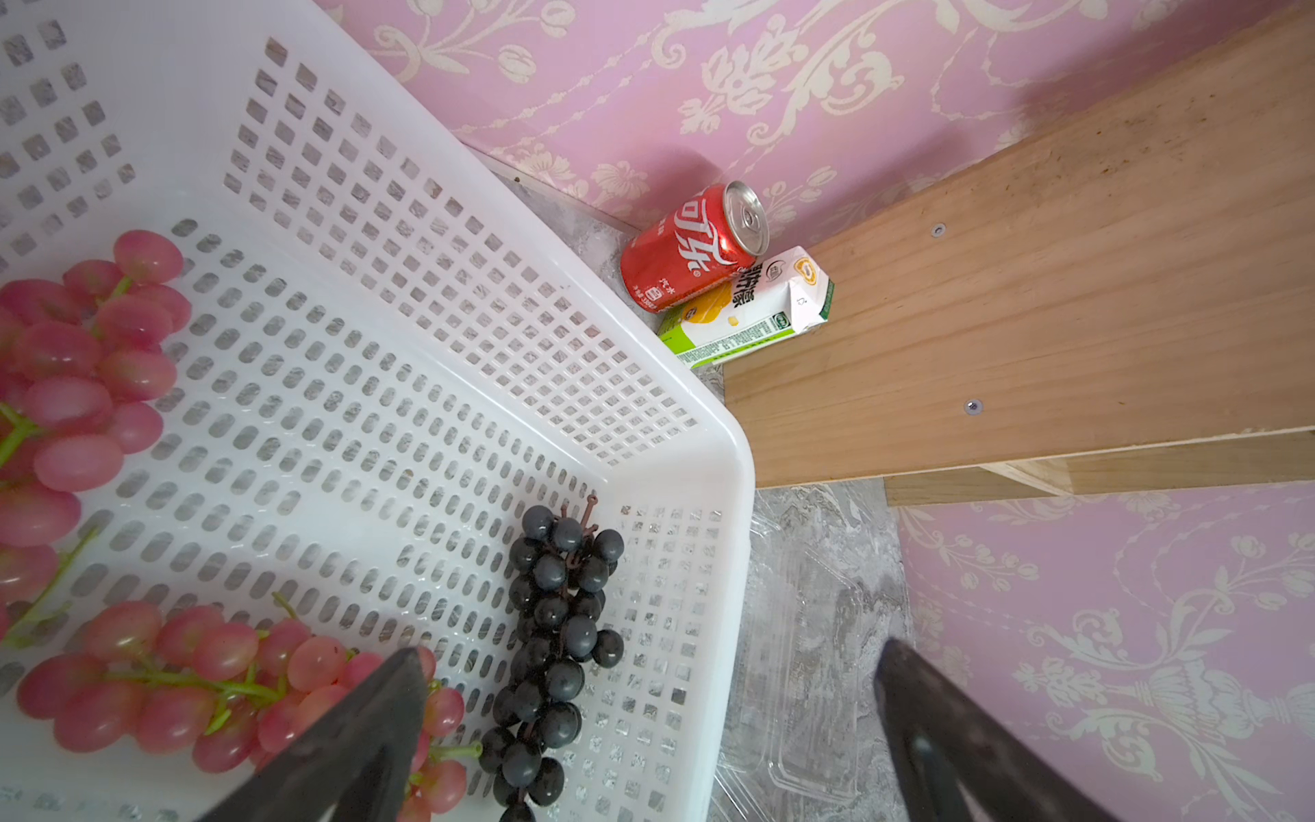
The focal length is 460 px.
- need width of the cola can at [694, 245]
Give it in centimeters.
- Around 6.1 centimeters, I'd say.
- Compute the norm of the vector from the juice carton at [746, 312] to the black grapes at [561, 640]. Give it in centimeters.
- Best guess: 24.5 centimeters.
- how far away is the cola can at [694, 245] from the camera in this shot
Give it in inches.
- Maybe 13.3 inches.
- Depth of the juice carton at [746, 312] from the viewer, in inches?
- It's roughly 13.9 inches from the lens.
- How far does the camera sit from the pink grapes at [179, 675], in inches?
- Close to 6.4 inches.
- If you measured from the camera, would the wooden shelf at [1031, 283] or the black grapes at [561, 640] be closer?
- The black grapes is closer.
